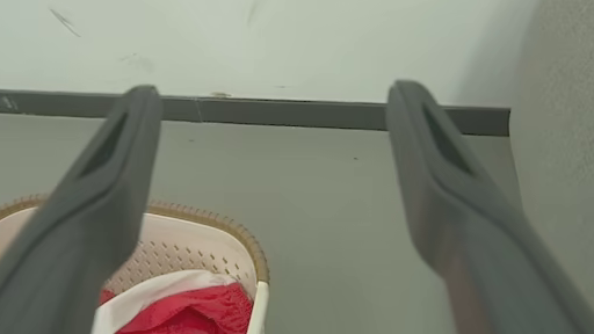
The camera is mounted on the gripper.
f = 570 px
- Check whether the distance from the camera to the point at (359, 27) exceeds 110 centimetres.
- nope
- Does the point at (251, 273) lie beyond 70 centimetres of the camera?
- nope
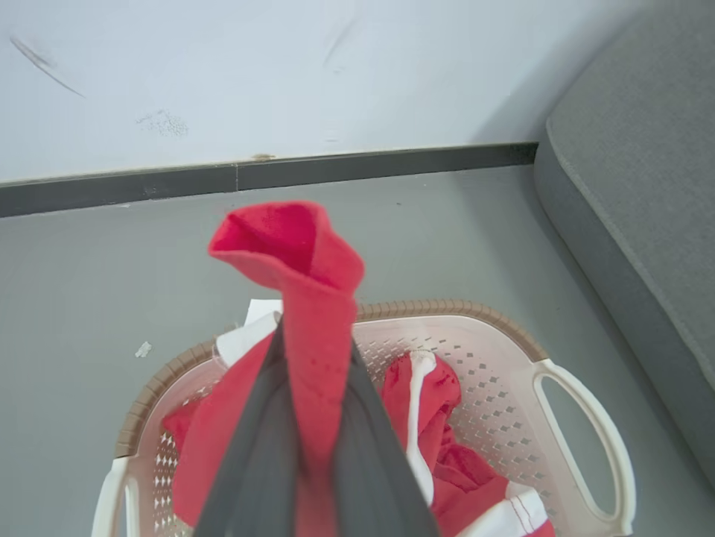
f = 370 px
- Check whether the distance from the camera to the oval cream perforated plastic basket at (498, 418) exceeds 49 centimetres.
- nope
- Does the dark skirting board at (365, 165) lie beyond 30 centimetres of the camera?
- yep
